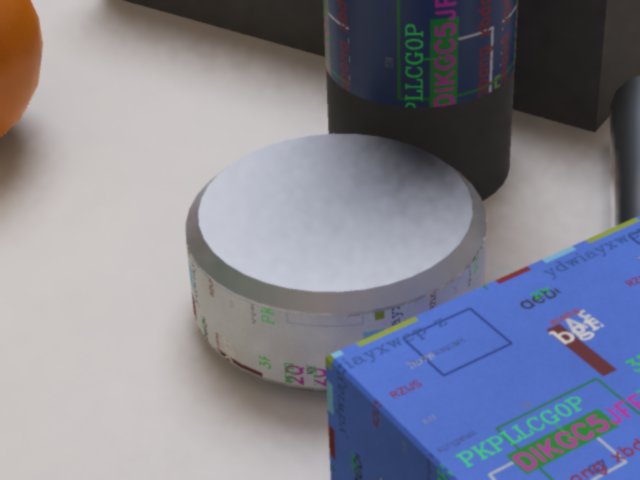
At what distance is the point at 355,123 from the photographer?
467 mm

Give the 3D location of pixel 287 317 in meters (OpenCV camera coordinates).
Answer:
(-0.009, 0.020, 0.393)

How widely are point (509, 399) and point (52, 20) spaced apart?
1.137 ft

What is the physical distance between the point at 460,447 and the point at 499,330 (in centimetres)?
3.6

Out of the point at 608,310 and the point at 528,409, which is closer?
the point at 528,409

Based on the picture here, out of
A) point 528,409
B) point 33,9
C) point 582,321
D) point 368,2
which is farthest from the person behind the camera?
point 33,9

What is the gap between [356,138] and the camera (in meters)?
0.450

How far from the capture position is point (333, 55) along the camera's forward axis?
0.463 meters

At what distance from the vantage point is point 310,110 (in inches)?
20.91

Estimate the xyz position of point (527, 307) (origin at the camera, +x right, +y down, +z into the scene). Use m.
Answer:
(0.045, 0.015, 0.324)

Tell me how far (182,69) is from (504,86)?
0.470 ft

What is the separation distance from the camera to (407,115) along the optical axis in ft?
1.495

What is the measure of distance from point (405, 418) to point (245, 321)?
4.40 inches

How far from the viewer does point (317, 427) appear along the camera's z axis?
400mm

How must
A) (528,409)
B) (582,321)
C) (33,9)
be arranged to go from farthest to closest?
1. (33,9)
2. (582,321)
3. (528,409)

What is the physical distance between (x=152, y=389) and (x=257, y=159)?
76 mm

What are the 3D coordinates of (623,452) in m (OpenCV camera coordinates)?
(0.058, 0.041, 0.287)

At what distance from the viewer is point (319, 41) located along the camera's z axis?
1.830ft

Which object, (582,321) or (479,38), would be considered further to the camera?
(479,38)

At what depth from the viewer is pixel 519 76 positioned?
20.34 inches

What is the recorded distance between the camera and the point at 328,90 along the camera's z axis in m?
0.478

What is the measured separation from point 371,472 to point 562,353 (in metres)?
0.047
